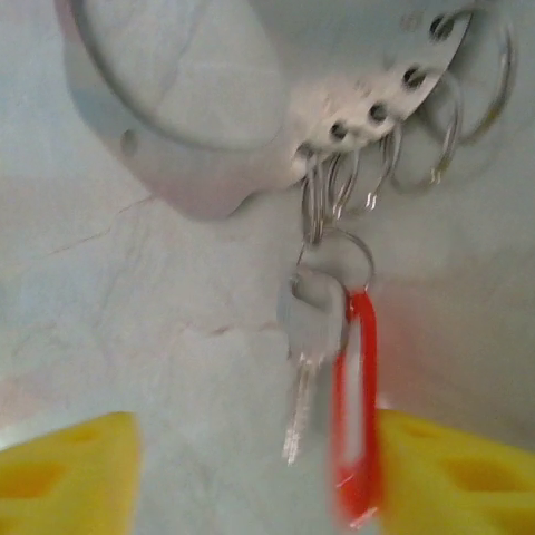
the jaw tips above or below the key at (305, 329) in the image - below
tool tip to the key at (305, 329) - 3.6 centimetres
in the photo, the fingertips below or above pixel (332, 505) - above
